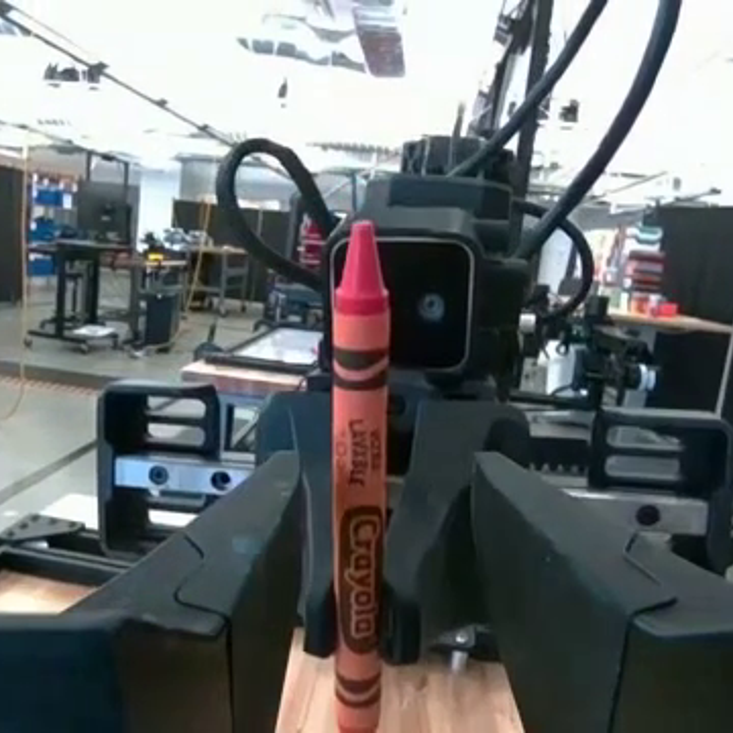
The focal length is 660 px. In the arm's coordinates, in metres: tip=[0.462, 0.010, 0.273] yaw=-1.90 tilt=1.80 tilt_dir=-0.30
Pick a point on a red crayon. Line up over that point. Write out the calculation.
Red crayon: at (361, 469)
Going straight down, the gripper lands at: (382, 585)
Offset right in the picture ~ -0.006 m
Offset up in the picture ~ -0.007 m (measured parallel to the ground, though from here the point appears above the landing spot)
Picture right, in the arm's axes = (cos(yaw), sin(yaw)) = (cos(-1.90), sin(-1.90)) = (-0.323, -0.946)
Picture up, in the arm's axes = (-sin(yaw), cos(yaw)) = (0.946, -0.323)
Move = offset right * picture right + offset up * picture up = -0.006 * (-0.323, -0.946) + (-0.007) * (0.946, -0.323) = (-0.005, 0.008) m
New position = tip + move = (0.462, 0.010) + (-0.005, 0.008) = (0.457, 0.018) m
Length of the move = sqrt((-0.005)**2 + 0.008**2) = 0.009 m
Already lined up (within 0.02 m)? 0.009 < 0.02, so yes
